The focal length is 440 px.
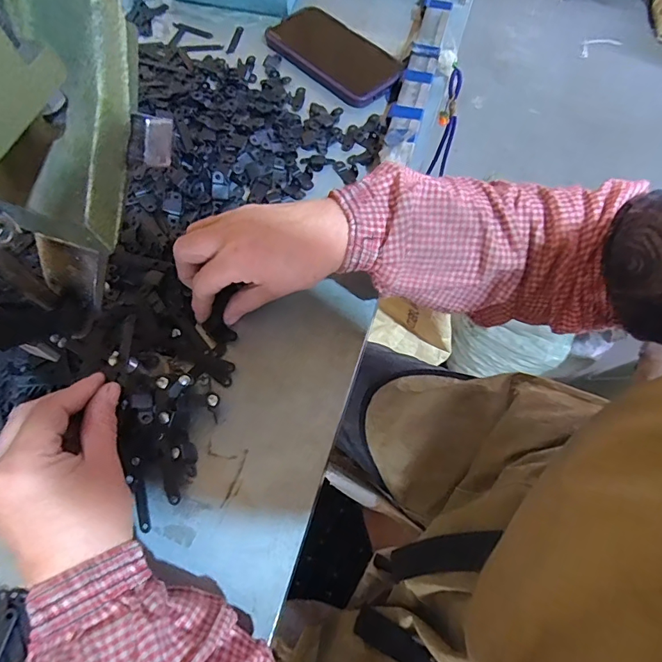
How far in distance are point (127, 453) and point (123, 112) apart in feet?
0.737

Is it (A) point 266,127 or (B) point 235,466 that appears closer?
(B) point 235,466

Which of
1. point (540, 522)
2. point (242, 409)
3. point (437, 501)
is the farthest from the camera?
point (437, 501)

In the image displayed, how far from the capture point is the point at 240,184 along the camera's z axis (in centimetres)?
42.8

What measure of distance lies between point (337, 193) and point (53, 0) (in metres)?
0.193

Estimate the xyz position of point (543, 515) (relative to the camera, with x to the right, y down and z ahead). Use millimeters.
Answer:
(125, 108, 258)

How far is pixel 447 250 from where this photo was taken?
0.322 metres

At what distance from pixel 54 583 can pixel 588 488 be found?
285 mm

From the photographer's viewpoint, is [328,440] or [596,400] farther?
[596,400]

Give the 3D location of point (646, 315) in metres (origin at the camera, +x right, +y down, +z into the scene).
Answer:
(0.213, -0.010, 0.295)

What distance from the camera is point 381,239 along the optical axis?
12.17 inches

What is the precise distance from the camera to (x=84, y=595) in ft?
0.746

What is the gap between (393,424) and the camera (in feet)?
1.700

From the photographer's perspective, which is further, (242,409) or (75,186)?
(242,409)

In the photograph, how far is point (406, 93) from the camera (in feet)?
1.500

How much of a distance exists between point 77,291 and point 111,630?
0.566 ft

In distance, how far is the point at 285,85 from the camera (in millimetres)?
485

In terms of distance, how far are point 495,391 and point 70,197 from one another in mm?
445

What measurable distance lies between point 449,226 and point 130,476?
28.8cm

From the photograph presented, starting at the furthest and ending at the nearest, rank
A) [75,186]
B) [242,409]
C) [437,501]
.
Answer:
[437,501], [242,409], [75,186]

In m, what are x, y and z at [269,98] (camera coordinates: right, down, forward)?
(-0.065, -0.248, 0.470)

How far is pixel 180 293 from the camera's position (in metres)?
0.369

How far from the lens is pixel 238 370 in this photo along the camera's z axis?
0.356 metres
